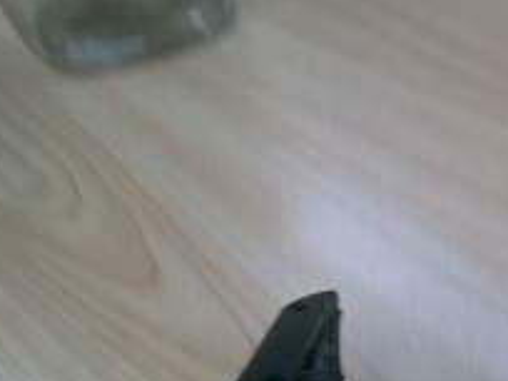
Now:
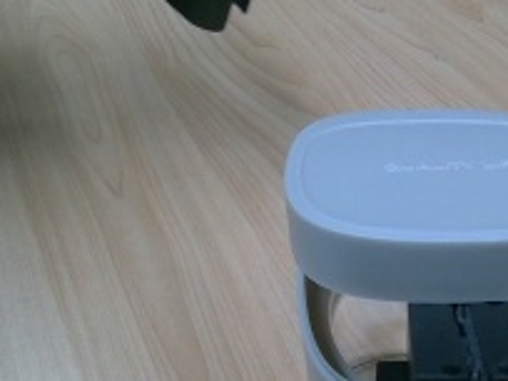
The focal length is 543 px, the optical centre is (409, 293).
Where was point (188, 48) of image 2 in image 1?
out of view
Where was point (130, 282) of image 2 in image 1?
out of view
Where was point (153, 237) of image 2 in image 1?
out of view
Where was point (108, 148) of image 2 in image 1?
out of view
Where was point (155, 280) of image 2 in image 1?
out of view
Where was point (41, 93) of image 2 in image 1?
out of view
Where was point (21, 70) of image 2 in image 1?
out of view
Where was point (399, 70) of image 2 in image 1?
out of view
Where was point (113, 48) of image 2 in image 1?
out of view
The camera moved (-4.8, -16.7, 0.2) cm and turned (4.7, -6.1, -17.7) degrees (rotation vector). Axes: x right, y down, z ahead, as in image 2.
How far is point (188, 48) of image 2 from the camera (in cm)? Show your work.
Match in image 1: out of view, so can't triangulate
Estimated depth ≈ 36.9 cm
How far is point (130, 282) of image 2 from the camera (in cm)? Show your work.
Match in image 1: out of view, so can't triangulate
Estimated depth ≈ 25.1 cm
